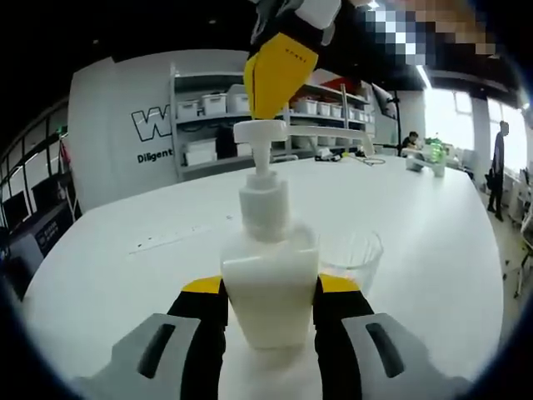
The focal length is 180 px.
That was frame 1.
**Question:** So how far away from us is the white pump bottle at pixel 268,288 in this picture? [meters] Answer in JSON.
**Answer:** {"result_m": 0.090}

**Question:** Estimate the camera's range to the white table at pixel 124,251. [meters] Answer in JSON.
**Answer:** {"result_m": 0.288}

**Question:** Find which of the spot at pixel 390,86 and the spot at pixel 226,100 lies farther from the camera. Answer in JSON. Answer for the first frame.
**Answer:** {"result": "spot at pixel 390,86"}

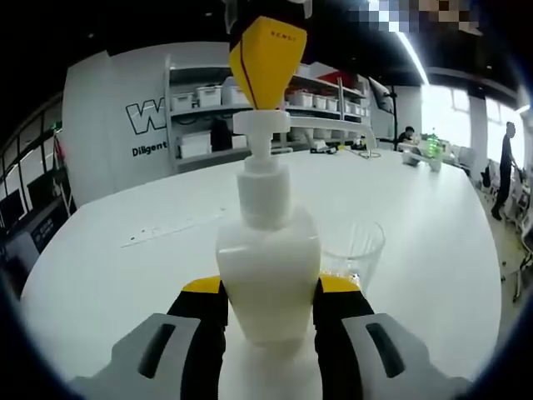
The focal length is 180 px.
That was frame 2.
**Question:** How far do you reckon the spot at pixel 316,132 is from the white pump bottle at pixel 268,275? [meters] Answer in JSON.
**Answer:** {"result_m": 3.325}

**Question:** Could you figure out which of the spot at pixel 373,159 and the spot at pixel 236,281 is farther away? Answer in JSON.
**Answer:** {"result": "spot at pixel 373,159"}

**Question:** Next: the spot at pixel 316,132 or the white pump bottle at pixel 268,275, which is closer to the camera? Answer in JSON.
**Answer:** {"result": "white pump bottle at pixel 268,275"}

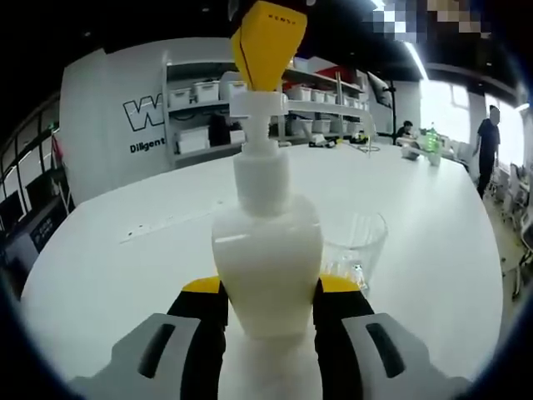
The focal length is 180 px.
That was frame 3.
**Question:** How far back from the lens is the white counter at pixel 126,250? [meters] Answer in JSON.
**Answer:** {"result_m": 0.247}

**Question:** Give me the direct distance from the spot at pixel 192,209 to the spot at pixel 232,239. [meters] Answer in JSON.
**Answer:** {"result_m": 0.360}

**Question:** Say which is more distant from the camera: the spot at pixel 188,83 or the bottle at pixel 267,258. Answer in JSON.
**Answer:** {"result": "spot at pixel 188,83"}

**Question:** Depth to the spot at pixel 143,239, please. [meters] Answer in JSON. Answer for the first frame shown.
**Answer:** {"result_m": 0.342}

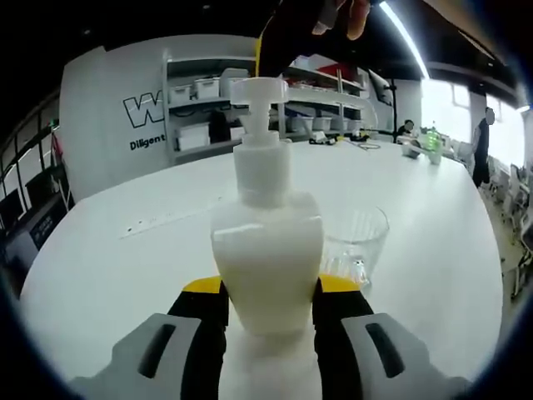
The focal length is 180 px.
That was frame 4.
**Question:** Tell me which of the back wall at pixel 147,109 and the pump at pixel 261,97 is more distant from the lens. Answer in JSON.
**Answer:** {"result": "back wall"}

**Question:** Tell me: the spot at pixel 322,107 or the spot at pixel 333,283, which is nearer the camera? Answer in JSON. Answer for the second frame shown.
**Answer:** {"result": "spot at pixel 333,283"}

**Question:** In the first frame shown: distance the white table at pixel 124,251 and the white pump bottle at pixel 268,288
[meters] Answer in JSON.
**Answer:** {"result_m": 0.394}

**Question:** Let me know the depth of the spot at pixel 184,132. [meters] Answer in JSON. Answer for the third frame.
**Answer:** {"result_m": 1.829}

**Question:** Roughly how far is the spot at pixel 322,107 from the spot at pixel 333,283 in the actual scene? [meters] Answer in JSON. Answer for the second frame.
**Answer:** {"result_m": 3.301}

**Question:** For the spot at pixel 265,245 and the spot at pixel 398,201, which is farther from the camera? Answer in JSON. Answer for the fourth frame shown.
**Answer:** {"result": "spot at pixel 398,201"}

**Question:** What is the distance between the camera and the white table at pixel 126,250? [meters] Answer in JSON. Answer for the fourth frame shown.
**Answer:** {"result_m": 0.237}

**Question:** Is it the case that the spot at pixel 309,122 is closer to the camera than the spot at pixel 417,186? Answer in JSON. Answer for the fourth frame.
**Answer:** {"result": false}

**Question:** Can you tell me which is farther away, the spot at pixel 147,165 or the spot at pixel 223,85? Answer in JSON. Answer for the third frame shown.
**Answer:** {"result": "spot at pixel 147,165"}

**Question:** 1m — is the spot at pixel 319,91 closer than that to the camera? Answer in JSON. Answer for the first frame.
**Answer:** {"result": false}

